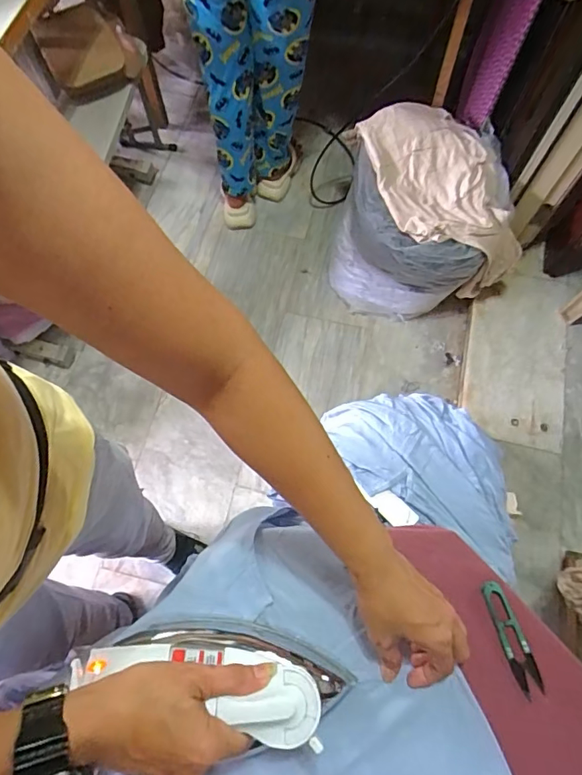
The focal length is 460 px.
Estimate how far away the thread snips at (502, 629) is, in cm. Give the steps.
Edges: (485, 582), (530, 696)
Physical size ≈ 12.1 cm
Size in pixels = √((530 − 485)² + (696 − 582)²) = 123 px
Distance = focal length × physical size ÷ size in pixels = 460 × 12.1 ÷ 123 = 45.3 cm
